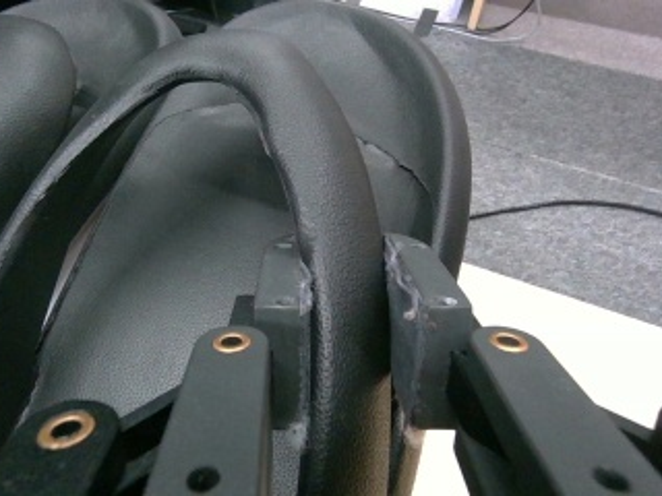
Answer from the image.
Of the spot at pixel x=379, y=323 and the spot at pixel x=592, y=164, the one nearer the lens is the spot at pixel x=379, y=323.
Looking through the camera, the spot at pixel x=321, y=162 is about 9.4 cm away.
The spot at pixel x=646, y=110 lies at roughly 124.5 cm from the camera.
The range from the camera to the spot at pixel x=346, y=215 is 9.2 cm.
